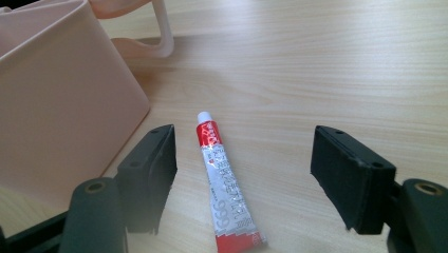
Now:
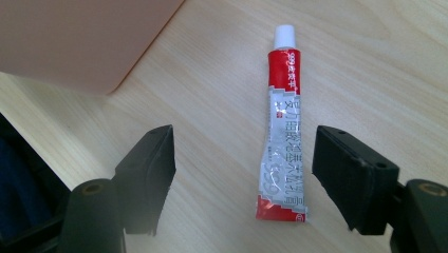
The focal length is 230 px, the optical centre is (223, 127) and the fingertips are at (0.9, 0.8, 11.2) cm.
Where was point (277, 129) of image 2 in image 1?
[212, 171]
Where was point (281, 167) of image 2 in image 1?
[225, 200]
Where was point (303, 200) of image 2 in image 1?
[252, 219]
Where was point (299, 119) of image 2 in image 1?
[227, 160]
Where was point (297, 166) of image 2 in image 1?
[236, 191]
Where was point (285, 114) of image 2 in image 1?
[215, 159]
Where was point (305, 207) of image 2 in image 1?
[256, 225]
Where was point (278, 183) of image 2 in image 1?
[227, 215]
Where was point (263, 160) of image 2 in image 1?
[211, 203]
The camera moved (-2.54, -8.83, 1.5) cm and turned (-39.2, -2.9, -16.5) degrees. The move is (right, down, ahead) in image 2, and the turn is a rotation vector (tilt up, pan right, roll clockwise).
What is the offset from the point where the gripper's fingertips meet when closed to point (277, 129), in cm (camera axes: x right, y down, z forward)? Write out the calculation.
Match in image 1: (212, 171)
Lens distortion: small
Without the rotation = (212, 171) rotated by (39.2, 2.9, 16.5) degrees = (235, 1)
Shift in y = 1 - 129 = -128 px
Pixels from centre = 1 - 127 = -126 px
Depth = (focal length * move down - pixels from centre * move ahead) / shift = (230 * (-8.83) - (-126) * 1.5) / (-128) = (-2030.9 - (-189)) / (-128) = -1841.9 / (-128) = 14.4 cm
Right of the camera = (x - centre x) * depth / focal length = (277 - 223) * 14.4 / 230 = 3.4 cm
Down from the camera = (y - centre y) * depth / focal length = (129 - 127) * 14.4 / 230 = 0.1 cm
Offset = (right, down, depth) - fingertips = (3.4, 0.1, 14.4) - (0.9, 0.8, 11.2) = (2.5, -0.7, 3.2) cm
Between the fingers? no
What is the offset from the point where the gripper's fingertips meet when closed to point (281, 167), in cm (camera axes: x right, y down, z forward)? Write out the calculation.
Match in image 1: (225, 200)
Lens distortion: small
Without the rotation = (225, 200) rotated by (39.2, 2.9, 16.5) degrees = (240, 38)
Shift in y = 38 - 167 = -129 px
Pixels from centre = 38 - 127 = -89 px
Depth = (focal length * move down - pixels from centre * move ahead) / shift = (230 * (-8.83) - (-89) * 1.5) / (-129) = (-2030.9 - (-133.5)) / (-129) = -1897.4 / (-129) = 14.7 cm
Right of the camera = (x - centre x) * depth / focal length = (281 - 223) * 14.7 / 230 = 3.7 cm
Down from the camera = (y - centre y) * depth / focal length = (167 - 127) * 14.7 / 230 = 2.6 cm
Offset = (right, down, depth) - fingertips = (3.7, 2.6, 14.7) - (0.9, 0.8, 11.2) = (2.8, 1.8, 3.5) cm
Between the fingers? no
